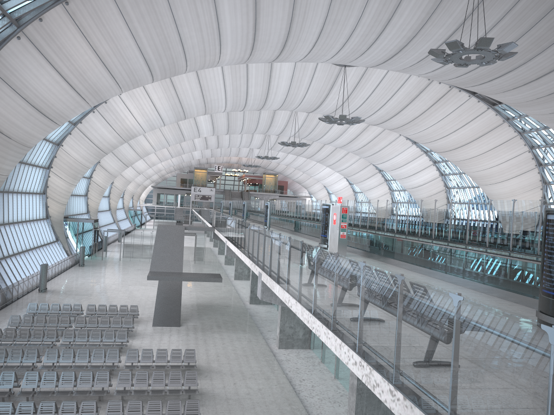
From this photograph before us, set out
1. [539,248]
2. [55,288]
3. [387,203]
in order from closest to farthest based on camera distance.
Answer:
1. [539,248]
2. [387,203]
3. [55,288]

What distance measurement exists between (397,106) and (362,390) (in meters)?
38.4

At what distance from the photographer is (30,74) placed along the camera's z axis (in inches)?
929

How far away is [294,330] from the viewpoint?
2275 centimetres

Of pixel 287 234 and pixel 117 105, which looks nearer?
pixel 287 234

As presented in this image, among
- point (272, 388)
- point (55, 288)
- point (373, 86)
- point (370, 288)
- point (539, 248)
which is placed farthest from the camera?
point (373, 86)

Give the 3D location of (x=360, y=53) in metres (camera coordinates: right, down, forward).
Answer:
(5.40, -10.04, 31.17)

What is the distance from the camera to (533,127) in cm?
4457

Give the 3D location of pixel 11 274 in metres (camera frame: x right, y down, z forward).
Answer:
(-17.19, 4.35, 31.01)

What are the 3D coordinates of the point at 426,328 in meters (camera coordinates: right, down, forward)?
(1.26, 1.02, 4.04)

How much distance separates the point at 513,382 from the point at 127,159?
6302cm

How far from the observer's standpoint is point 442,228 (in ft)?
51.0

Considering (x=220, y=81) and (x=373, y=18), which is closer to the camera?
(x=373, y=18)

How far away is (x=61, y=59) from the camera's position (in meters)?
23.8

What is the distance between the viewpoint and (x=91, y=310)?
81.9 feet

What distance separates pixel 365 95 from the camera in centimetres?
4589

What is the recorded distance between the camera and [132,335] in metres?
23.0

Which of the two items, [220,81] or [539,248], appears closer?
[539,248]

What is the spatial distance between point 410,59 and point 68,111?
21.7m

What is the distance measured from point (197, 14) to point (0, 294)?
732 inches

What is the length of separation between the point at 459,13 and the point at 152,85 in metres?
24.7

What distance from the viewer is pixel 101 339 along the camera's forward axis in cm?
2086

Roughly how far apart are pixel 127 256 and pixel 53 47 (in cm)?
2985
